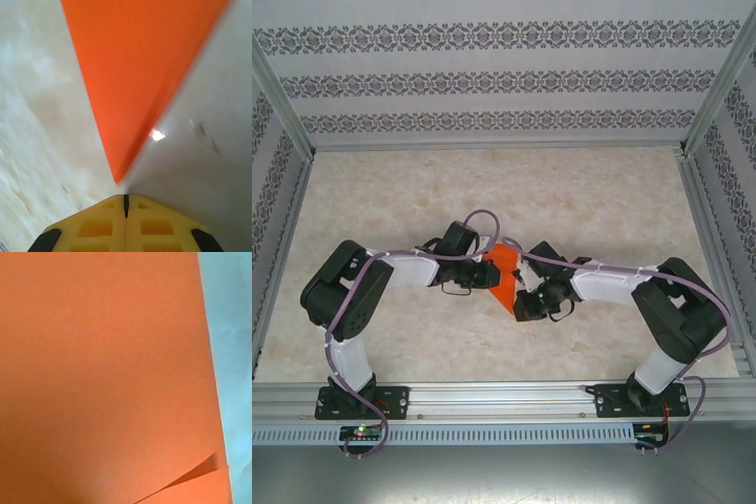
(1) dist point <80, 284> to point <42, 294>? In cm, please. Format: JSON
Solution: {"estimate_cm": 0.9}
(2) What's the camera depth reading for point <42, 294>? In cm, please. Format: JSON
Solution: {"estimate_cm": 8.5}
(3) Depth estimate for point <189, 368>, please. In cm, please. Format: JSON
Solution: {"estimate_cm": 11.0}
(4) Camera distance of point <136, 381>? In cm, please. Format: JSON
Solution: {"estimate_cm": 9.9}
